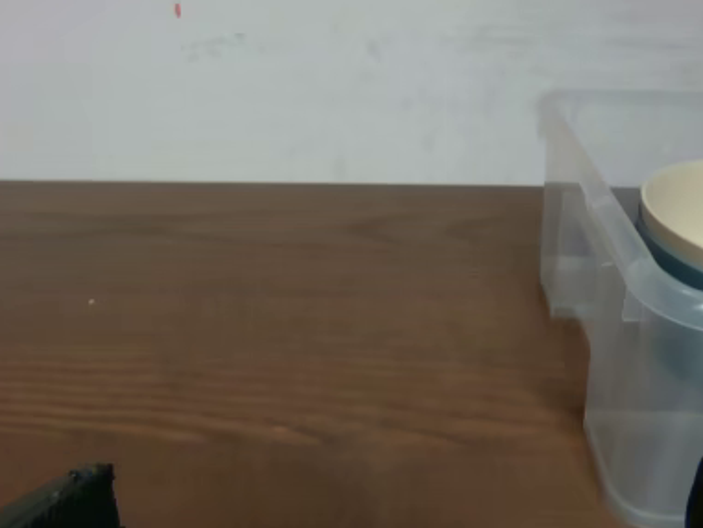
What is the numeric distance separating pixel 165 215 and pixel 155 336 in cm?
19.2

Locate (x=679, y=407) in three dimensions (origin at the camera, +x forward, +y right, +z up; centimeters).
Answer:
(21.9, 12.6, -5.5)

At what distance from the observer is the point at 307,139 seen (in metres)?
0.606

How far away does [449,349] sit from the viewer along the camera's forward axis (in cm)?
38.5

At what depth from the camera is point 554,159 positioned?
14.30 inches

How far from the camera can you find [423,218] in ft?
1.802

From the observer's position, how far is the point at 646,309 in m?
0.205

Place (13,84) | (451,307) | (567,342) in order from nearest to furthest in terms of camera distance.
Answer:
(567,342) → (451,307) → (13,84)

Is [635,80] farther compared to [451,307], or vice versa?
[635,80]

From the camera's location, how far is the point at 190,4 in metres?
0.552

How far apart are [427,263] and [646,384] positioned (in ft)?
0.874

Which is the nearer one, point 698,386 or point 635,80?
point 698,386

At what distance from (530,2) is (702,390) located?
41.6 centimetres

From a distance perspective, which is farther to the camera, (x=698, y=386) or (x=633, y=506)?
(x=633, y=506)

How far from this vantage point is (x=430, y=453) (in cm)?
31.3

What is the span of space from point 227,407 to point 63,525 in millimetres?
273

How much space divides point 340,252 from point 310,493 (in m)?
0.242

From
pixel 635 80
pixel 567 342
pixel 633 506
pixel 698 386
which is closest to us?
pixel 698 386

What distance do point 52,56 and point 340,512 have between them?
1.698ft

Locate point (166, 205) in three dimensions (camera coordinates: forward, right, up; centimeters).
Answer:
(58.7, -17.5, 5.5)

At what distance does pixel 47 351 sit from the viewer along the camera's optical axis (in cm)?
39.9

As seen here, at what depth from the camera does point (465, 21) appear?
0.534 metres

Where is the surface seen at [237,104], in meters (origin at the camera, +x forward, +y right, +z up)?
(0.594, -0.110, 0.155)
